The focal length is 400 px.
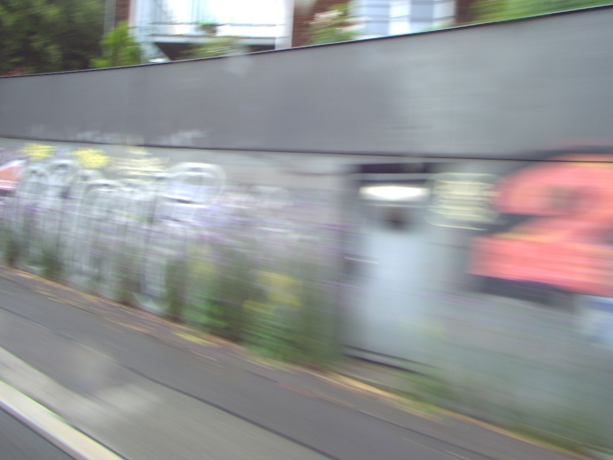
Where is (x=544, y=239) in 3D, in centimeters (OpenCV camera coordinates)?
(196, 8, 322)

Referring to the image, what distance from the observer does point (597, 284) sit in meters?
2.98

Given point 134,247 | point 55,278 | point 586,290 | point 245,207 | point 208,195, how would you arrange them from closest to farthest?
point 586,290 → point 245,207 → point 208,195 → point 134,247 → point 55,278

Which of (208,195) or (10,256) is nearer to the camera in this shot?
(208,195)

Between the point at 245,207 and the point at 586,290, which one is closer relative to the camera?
the point at 586,290

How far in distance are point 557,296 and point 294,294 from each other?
2.47 m

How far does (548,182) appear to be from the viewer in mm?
3281

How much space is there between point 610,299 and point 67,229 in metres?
7.32

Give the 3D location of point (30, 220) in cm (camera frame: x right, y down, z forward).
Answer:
(-494, -16, 726)

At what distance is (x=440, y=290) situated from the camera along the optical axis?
358 cm

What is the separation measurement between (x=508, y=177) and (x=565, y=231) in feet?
2.08

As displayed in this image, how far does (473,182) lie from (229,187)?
2966mm

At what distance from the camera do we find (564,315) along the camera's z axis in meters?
3.06

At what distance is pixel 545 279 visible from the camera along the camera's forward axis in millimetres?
3029

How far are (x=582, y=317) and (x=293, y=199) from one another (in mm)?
2955

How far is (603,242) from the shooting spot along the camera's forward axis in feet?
9.79

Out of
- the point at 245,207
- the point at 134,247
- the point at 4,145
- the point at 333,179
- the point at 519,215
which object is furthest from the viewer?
the point at 4,145

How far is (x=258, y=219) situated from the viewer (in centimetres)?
478

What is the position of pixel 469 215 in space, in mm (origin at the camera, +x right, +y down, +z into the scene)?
(1483, -128, 3582)

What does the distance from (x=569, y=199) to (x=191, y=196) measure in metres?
4.39

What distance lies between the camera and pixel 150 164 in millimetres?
6045

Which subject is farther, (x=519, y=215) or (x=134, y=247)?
(x=134, y=247)

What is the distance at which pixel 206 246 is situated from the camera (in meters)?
4.81
